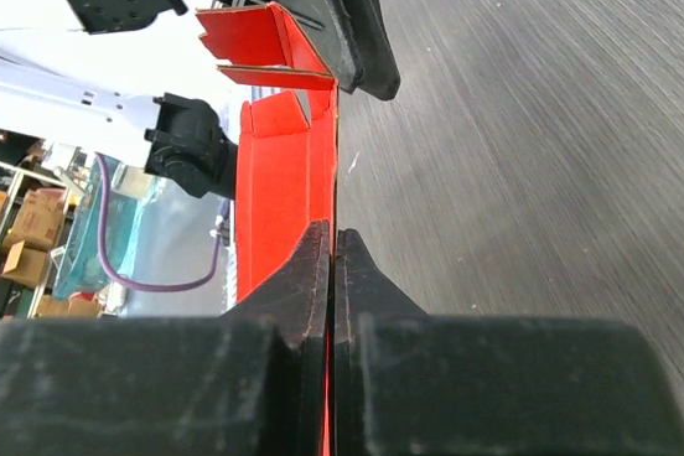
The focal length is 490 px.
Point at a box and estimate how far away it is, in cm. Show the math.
Pixel: (25, 268)
Opposite edges: (19, 283), (32, 249)
Size in pixels = √((32 − 19)² + (283 − 249)²) = 36 px
True size ≈ 26.0 cm
Distance = focal length × true size / size in pixels = 490 × 26.0 / 36 = 353.9 cm
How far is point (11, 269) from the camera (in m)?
3.46
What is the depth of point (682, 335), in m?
0.22
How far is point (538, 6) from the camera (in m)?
0.36
